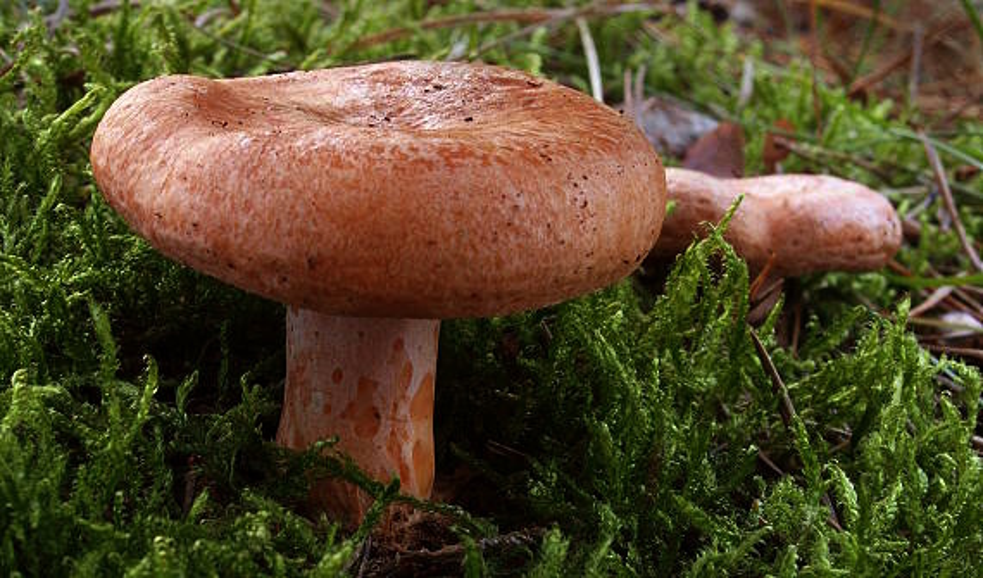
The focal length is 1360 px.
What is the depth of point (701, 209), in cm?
26.8
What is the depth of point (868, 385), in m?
0.25
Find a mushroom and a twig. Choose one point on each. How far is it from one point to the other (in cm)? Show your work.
Mushroom: pixel (381, 223), depth ≈ 19.6 cm
Twig: pixel (464, 21), depth ≈ 33.5 cm
Difference across the image ≈ 5.7 cm
Depth difference = 33.5 − 19.6 = 13.9 cm
Total distance = √(difference across the image² + depth difference²) = √(5.7² + 13.9²) = 15.0 cm
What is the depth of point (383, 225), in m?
0.20
